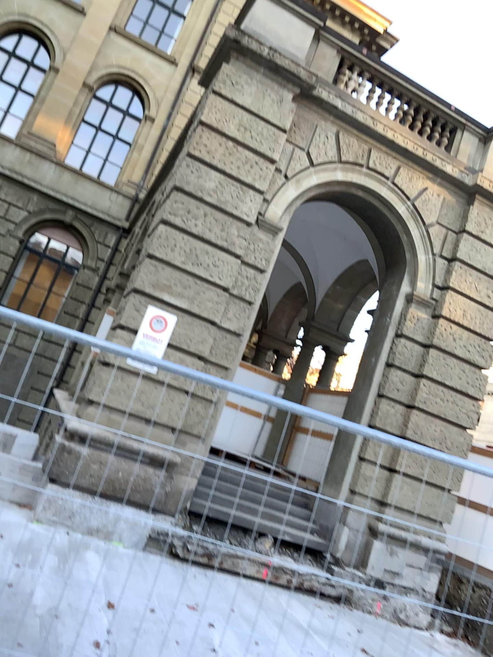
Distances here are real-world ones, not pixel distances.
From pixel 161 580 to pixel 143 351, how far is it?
91 cm

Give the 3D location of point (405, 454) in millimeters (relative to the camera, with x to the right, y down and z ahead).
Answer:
(682, 566, 2342)

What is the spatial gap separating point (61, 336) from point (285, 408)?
3.13ft

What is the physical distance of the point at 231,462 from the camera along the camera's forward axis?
2.26 metres

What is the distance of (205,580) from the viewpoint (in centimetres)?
219

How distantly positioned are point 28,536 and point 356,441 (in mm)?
1350

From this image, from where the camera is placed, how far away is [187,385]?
226 centimetres

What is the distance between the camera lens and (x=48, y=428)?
2168 mm

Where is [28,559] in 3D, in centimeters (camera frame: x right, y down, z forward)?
(-82, 90, 208)

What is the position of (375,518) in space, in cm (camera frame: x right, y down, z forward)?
(54, 82, 228)

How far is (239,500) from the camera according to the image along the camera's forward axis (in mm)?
2225

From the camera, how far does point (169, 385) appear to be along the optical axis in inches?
89.0

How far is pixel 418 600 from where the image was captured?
2252 millimetres

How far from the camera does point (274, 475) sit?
7.46ft

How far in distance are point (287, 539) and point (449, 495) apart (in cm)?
73

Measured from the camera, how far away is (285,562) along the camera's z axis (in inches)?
86.7
